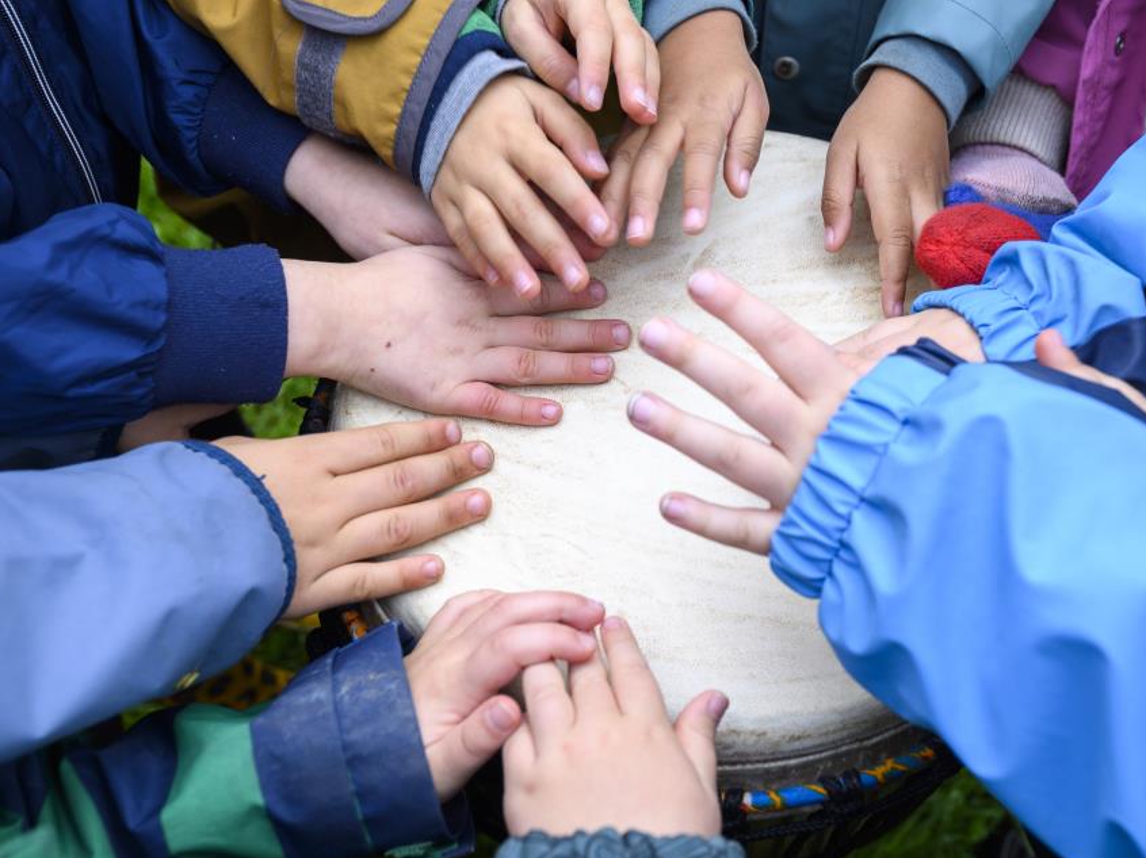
Which has more distance from the camera: the blue knitted cuff at pixel (222, 325) or the light blue sleeve cuff at pixel (851, 462)?
The blue knitted cuff

how about the djembe drum at pixel (677, 578), is it farther than 10 inches from the camera
(yes/no)
Yes

which one closer to camera, the point at (950, 54) or the point at (390, 309)?
The point at (390, 309)

please estimate depth for the point at (291, 287)
Roughly 24.9 inches

What is the distance between the camera and the point at (818, 61)?
Roughly 33.1 inches

